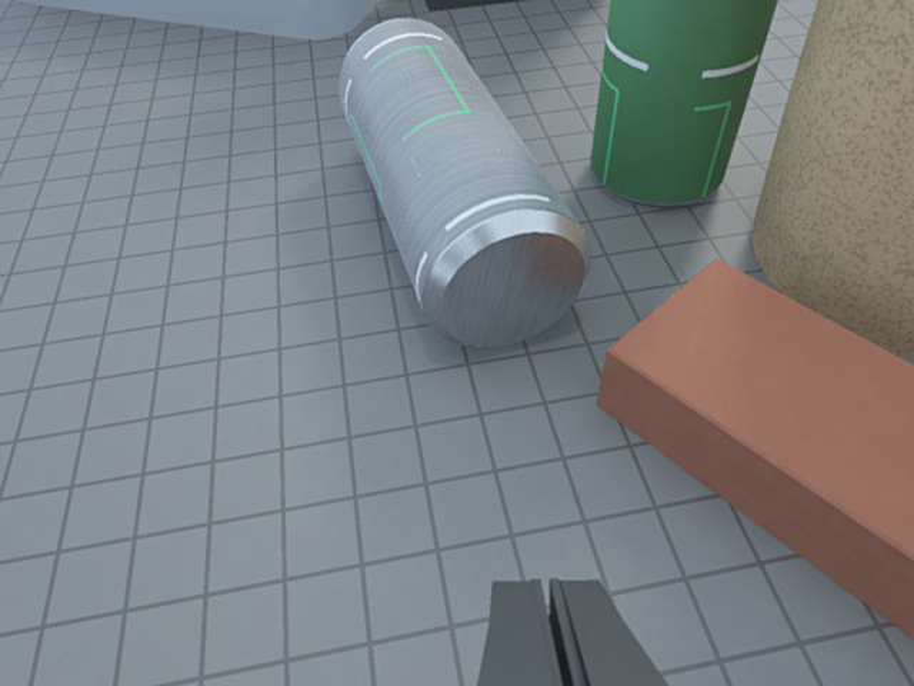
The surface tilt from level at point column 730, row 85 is 90 deg.
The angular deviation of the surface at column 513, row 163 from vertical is 68 deg.
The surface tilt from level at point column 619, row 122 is 90 deg.
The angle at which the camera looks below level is 49 deg.
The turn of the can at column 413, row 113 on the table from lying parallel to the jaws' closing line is 73 deg.
